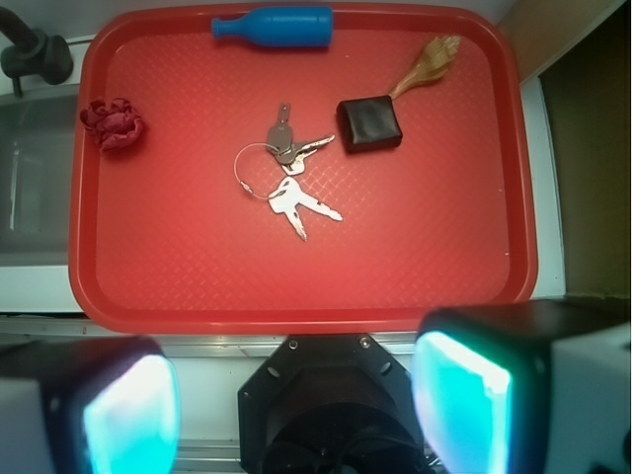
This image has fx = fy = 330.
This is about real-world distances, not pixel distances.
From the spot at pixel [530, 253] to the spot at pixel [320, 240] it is 7 in.
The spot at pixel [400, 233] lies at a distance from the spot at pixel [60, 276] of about 12 in.
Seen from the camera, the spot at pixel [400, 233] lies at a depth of 11 in.
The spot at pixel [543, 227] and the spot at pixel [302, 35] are 11 in apart.
